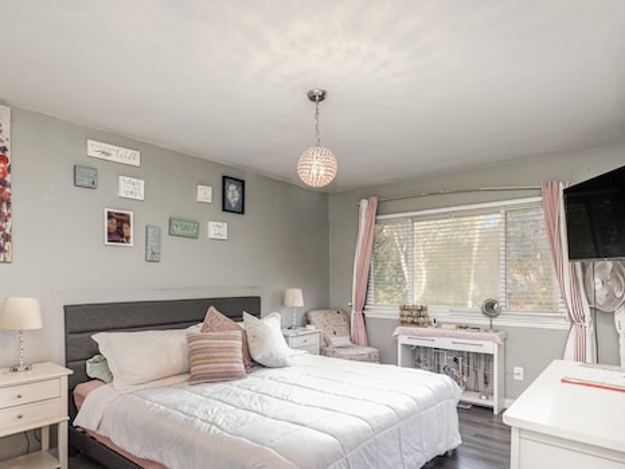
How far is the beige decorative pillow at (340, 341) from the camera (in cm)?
511.5
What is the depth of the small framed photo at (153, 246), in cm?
364.3
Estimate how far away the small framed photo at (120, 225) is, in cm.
338.9
